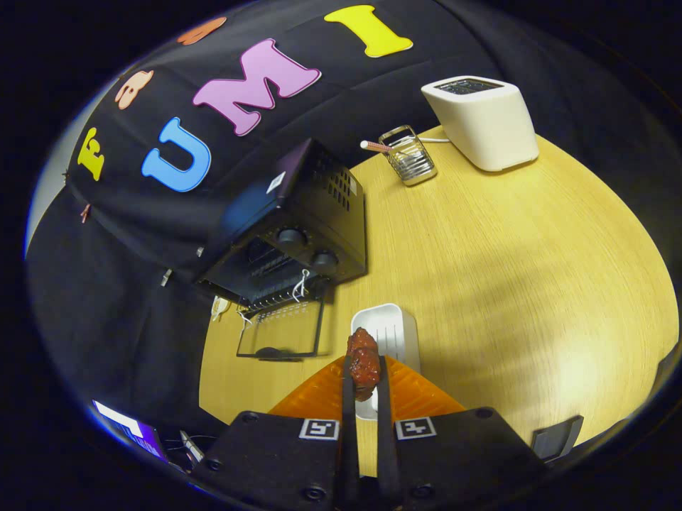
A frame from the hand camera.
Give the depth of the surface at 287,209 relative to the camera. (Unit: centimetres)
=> 26 centimetres
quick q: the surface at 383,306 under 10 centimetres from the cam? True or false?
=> false
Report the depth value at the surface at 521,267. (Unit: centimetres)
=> 20 centimetres
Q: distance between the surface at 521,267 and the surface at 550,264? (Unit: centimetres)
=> 4 centimetres
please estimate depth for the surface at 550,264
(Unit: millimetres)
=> 179 millimetres
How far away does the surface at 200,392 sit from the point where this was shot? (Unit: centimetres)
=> 63 centimetres
